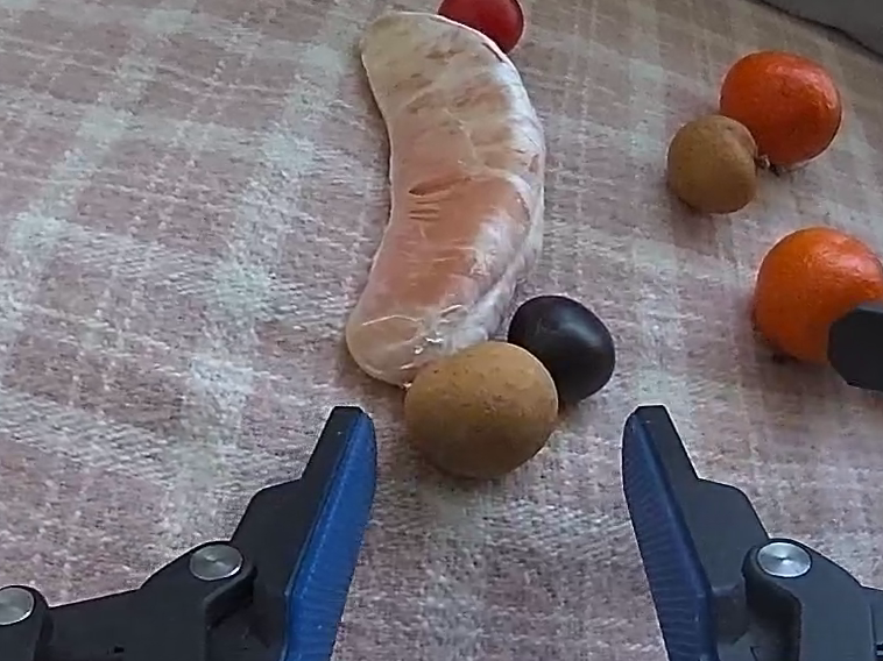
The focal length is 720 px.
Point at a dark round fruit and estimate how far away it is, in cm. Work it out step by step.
Position in the image: (556, 331)
Edge pixels: (528, 299), (602, 387)
Size in the image = √((602 − 528)² + (387 − 299)²) = 115 px
True size ≈ 2.4 cm
Distance = focal length × true size ÷ size in the image = 720 × 2.4 ÷ 115 = 15.0 cm
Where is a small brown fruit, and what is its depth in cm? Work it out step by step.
Position in the image: (711, 153)
Edge pixels: (712, 114), (712, 213)
Size in the image = 213 − 114 = 99 px
True size ≈ 2.8 cm
Distance = focal length × true size ÷ size in the image = 720 × 2.8 ÷ 99 = 20.4 cm
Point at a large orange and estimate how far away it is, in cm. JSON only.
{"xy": [814, 272], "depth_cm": 16.4}
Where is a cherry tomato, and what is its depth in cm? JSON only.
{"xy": [485, 5], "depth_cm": 19.9}
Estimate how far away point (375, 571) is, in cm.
11.6
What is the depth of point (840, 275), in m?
0.16
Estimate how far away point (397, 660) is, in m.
0.11
